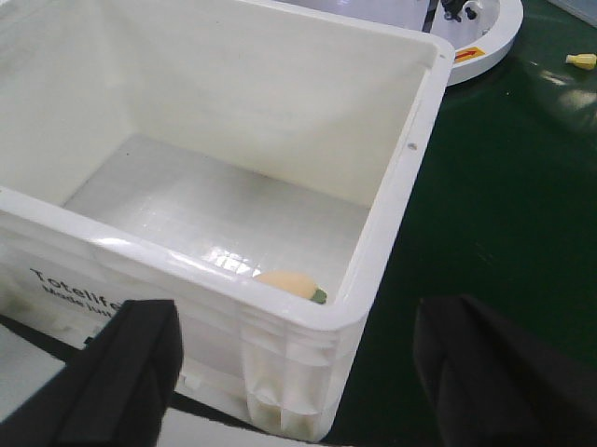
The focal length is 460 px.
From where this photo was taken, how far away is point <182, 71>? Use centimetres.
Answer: ~47.4 cm
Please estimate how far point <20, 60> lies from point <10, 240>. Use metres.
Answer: ~0.211 m
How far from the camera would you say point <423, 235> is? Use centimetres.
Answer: ~48.1 cm
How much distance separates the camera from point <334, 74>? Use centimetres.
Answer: ~41.1 cm
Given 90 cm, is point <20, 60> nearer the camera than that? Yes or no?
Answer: yes
